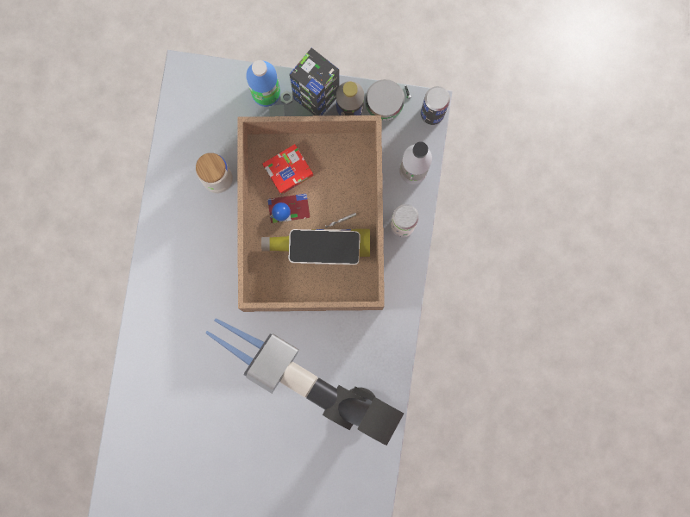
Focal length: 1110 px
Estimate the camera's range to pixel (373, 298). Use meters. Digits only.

2.38

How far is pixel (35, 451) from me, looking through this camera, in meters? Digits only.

3.24

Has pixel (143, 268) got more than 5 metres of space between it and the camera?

No.

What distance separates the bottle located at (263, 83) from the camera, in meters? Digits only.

2.28

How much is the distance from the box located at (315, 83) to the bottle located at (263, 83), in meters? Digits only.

0.12

